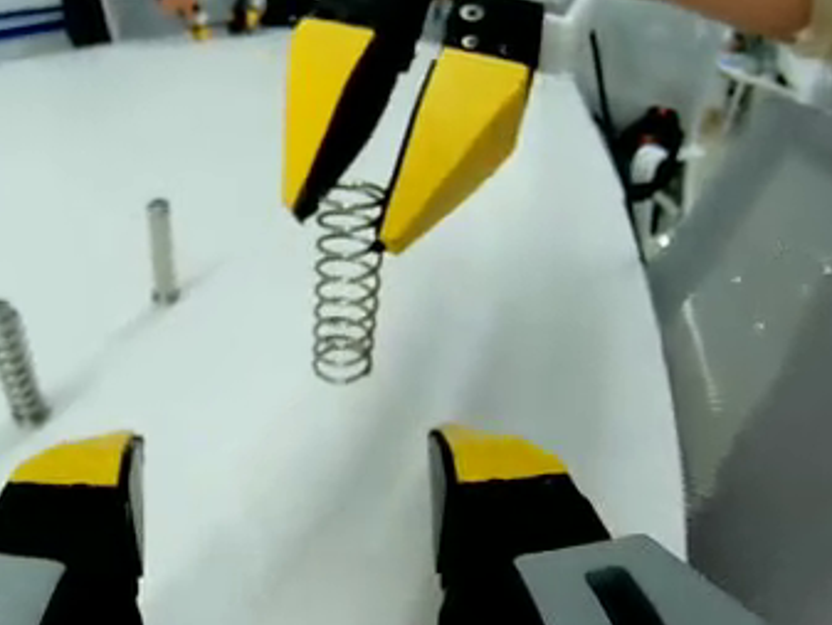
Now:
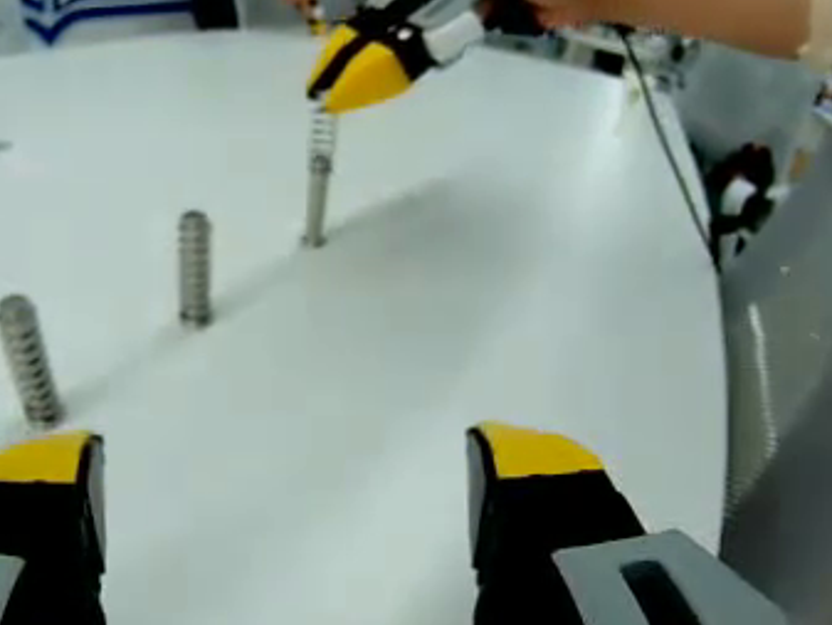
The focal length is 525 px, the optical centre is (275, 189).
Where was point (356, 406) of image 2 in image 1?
[220, 513]
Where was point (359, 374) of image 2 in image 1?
[222, 469]
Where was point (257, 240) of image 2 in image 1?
[104, 301]
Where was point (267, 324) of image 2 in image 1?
[112, 414]
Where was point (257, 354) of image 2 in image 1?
hidden
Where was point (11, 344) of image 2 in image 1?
out of view
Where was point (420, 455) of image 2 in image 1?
[304, 570]
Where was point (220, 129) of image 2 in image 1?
[76, 163]
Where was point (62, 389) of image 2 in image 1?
out of view
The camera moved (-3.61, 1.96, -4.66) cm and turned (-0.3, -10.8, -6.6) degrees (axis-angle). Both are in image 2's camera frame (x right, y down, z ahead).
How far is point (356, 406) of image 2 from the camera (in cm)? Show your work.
In image 1: (220, 513)
Lens distortion: too large to triangulate
Depth by eye ≈ 20.6 cm
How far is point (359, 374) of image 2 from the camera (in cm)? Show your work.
In image 1: (222, 469)
Lens distortion: too large to triangulate
Depth by eye ≈ 22.5 cm
